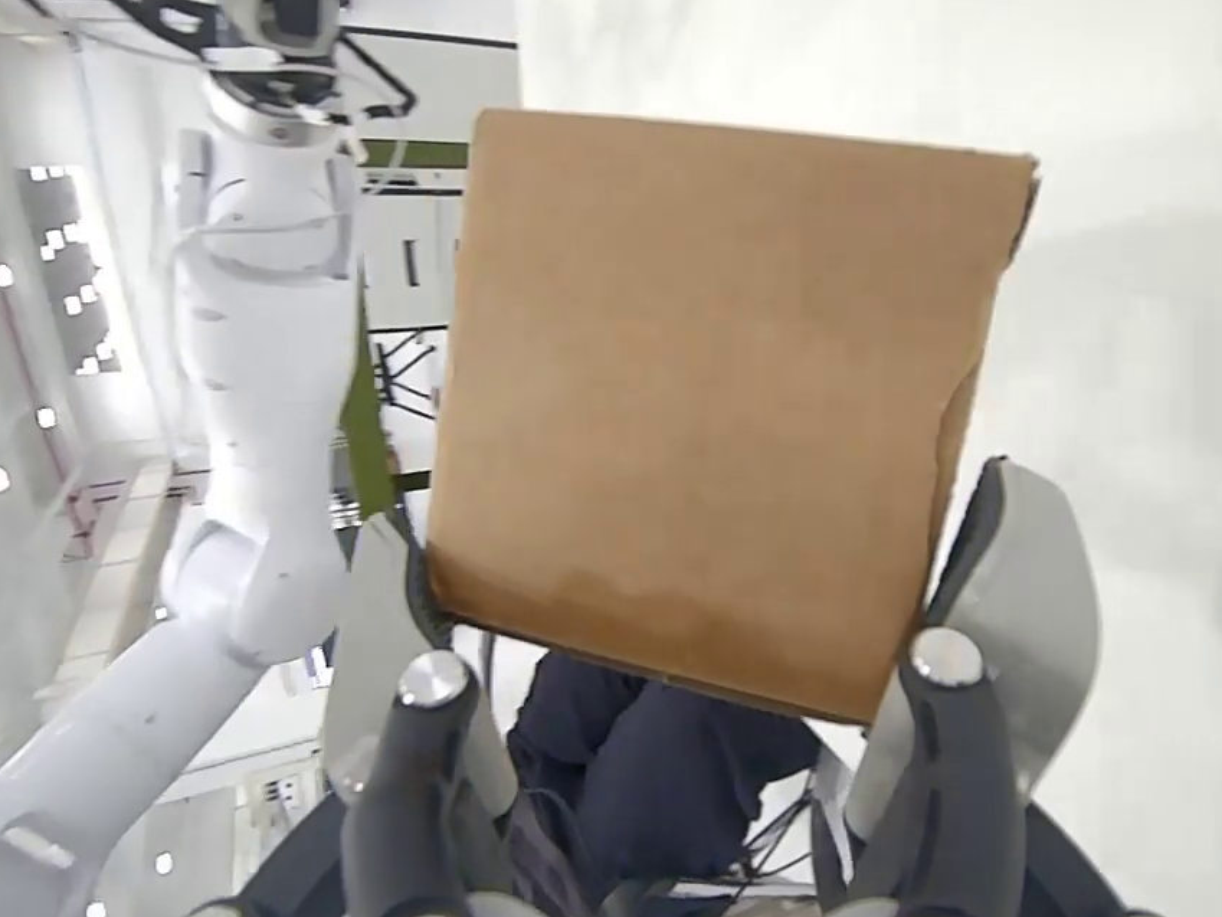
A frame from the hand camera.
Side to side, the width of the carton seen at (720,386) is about 8.0 cm.
